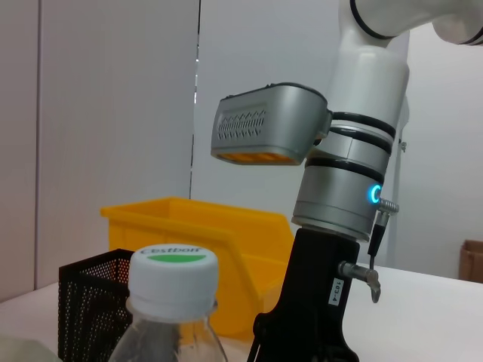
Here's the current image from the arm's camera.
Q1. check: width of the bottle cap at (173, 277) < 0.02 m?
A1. nope

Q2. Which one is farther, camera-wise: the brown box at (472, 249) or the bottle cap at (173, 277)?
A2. the brown box

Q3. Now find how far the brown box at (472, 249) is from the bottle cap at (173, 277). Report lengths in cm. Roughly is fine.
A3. 230 cm

